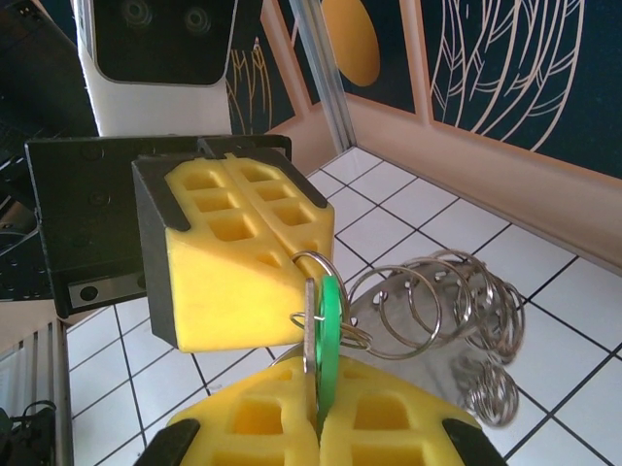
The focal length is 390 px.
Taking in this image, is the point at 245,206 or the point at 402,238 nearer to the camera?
the point at 245,206

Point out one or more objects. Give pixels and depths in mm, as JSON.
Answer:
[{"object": "green key", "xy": [328, 311], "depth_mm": 66}]

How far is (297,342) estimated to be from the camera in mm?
97

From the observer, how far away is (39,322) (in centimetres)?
74.9

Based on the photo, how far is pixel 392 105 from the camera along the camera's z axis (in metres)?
0.709

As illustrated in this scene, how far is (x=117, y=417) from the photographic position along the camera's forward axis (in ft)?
1.803

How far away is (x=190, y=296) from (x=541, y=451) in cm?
41.9

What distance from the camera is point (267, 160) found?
136 mm

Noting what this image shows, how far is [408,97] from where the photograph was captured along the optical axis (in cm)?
65.6

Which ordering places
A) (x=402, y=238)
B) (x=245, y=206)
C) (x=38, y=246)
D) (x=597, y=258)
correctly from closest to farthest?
1. (x=245, y=206)
2. (x=38, y=246)
3. (x=597, y=258)
4. (x=402, y=238)

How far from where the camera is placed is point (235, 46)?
136 millimetres

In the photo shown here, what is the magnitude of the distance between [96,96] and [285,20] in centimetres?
70.2

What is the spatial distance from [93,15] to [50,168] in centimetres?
4.8

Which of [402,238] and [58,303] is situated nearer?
[58,303]

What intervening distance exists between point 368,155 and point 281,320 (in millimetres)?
768

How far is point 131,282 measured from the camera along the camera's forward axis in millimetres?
150

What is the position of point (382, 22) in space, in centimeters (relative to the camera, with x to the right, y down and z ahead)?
(11.3, -33.9, 60.2)

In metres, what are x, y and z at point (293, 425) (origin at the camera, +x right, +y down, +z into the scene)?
(-0.003, 0.031, 0.062)
